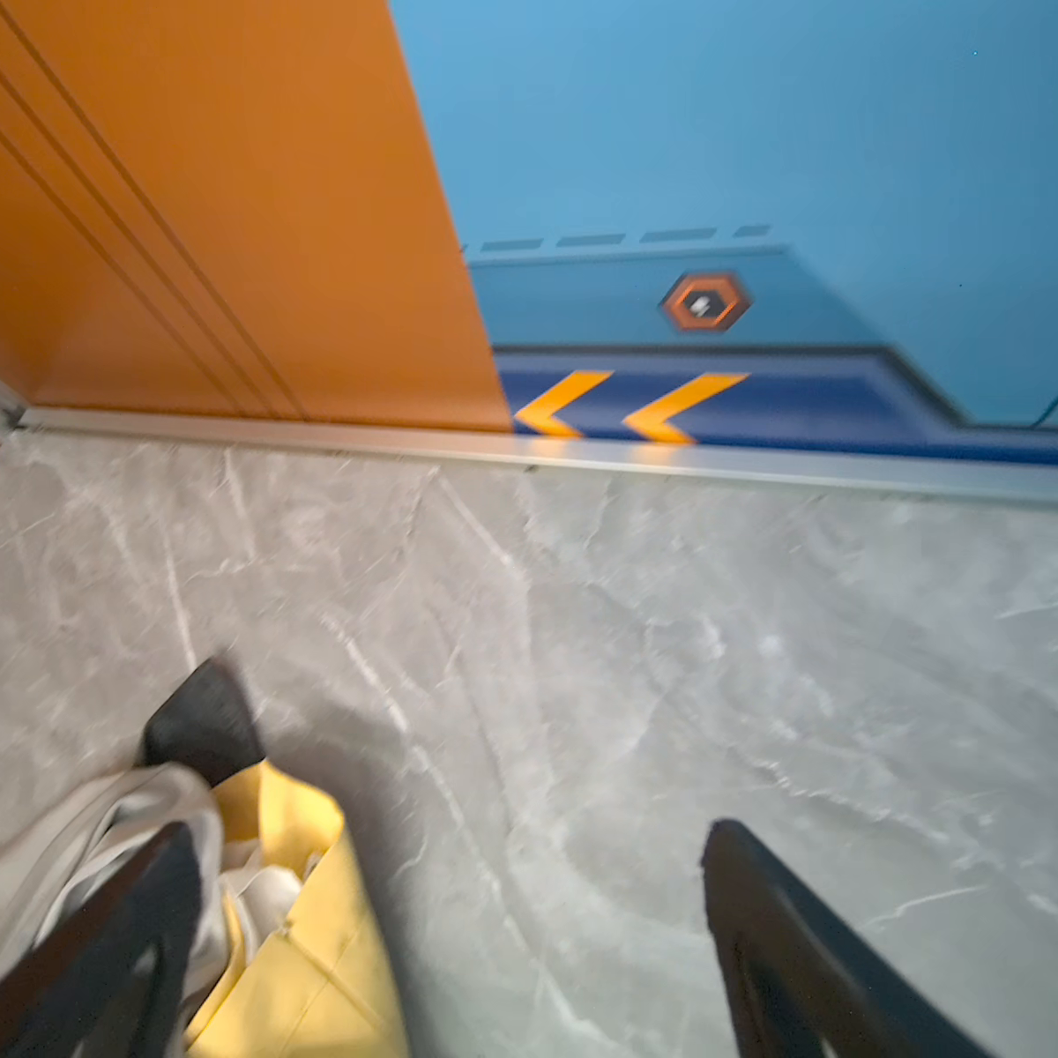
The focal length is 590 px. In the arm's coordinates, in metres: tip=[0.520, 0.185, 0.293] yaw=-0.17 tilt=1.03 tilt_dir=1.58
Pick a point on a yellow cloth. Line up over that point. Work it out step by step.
Yellow cloth: at (308, 1001)
Spot straight below the gripper: (588, 876)
Offset right in the picture ≈ -0.136 m
Offset up in the picture ≈ -0.048 m
Picture right, in the arm's axes = (cos(yaw), sin(yaw)) = (cos(-0.17), sin(-0.17)) = (0.986, -0.169)
Picture up, in the arm's axes = (-sin(yaw), cos(yaw)) = (0.169, 0.986)
Move = offset right × picture right + offset up × picture up = -0.136 × (0.986, -0.169) + (-0.048) × (0.169, 0.986) = (-0.142, -0.024) m
New position = tip + move = (0.520, 0.185) + (-0.142, -0.024) = (0.378, 0.161) m
Distance to move = √((-0.142)² + (-0.024)²) = 0.144 m
Lined up to begin with (within 0.02 m)? 0.144 ≥ 0.02, so no
